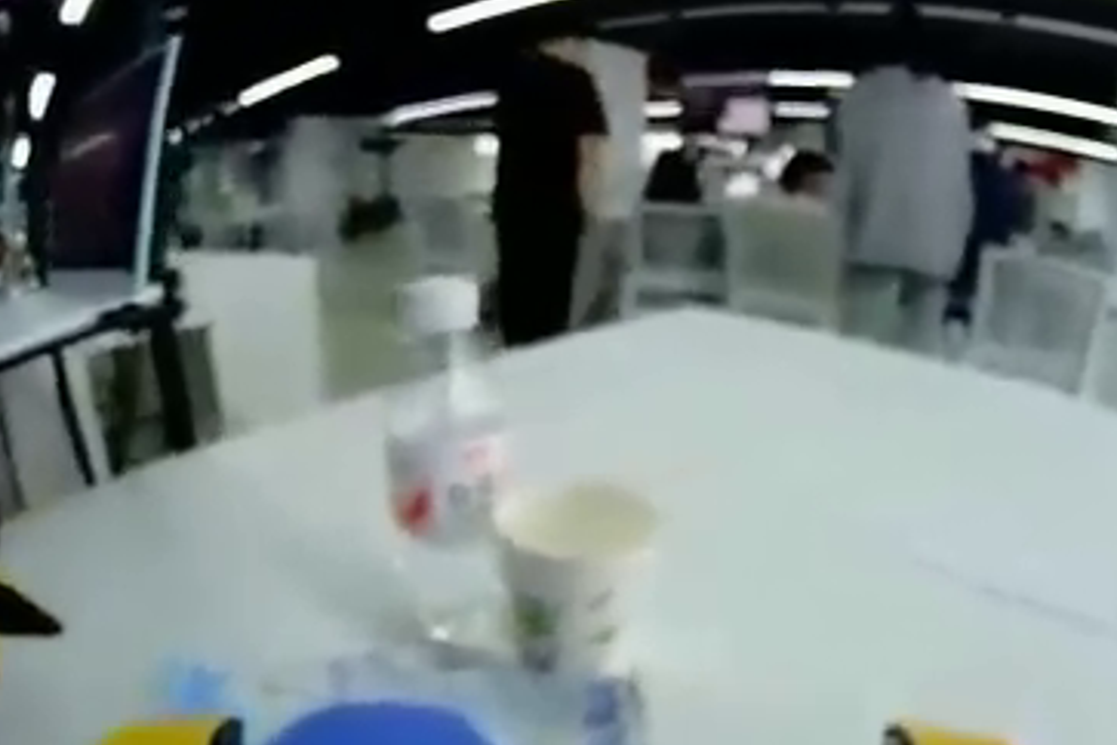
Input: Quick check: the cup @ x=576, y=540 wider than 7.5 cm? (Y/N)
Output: N
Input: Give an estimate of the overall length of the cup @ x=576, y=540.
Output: Approximately 8.4 cm
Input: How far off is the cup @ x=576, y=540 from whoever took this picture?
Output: Approximately 26.6 cm
